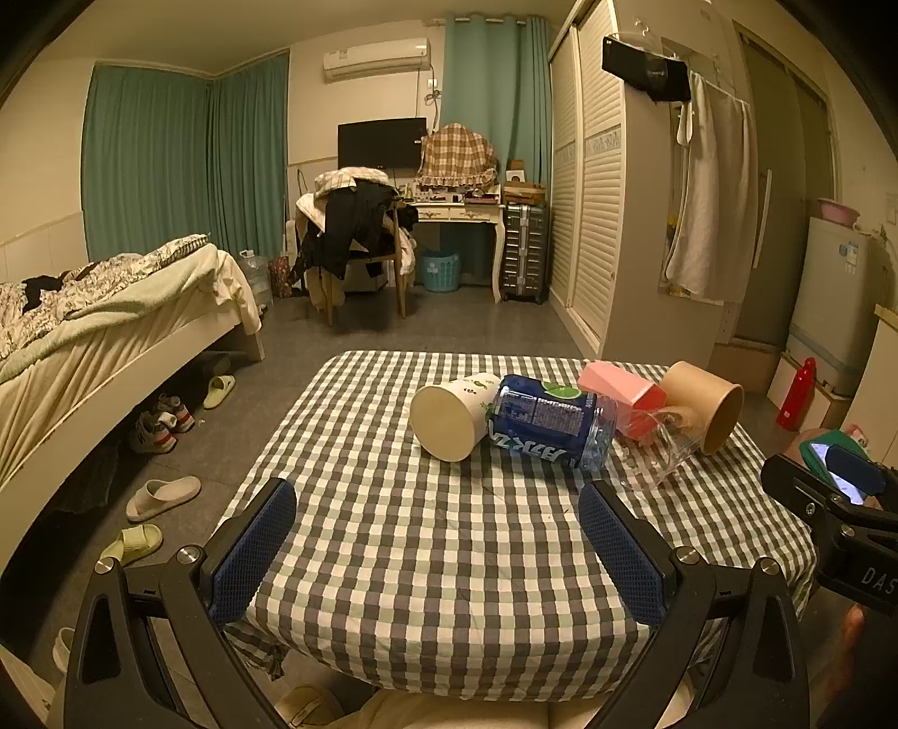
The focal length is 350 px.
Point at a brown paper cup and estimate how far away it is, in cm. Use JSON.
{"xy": [705, 404], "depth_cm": 27.4}
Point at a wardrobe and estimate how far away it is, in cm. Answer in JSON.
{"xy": [606, 225], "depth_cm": 132.3}
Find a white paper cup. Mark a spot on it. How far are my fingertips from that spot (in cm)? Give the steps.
Where the fingertips would meet: pixel (436, 474), depth ≈ 13.1 cm
White paper cup: pixel (452, 415), depth ≈ 28.7 cm
Forward = object depth − fingertip depth = 28.7 − 13.1 = 15.6 cm
Right of the fingertips ≈ 1.3 cm
Down from the fingertips ≈ -0.8 cm
Straight-line distance = √(forward² + right² + down²) = √(15.6² + 1.3² + (-0.8)²) = 15.7 cm
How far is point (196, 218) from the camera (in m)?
2.515
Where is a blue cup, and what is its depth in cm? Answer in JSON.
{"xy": [548, 421], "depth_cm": 27.6}
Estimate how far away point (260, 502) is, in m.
0.086
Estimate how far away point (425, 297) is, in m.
2.513
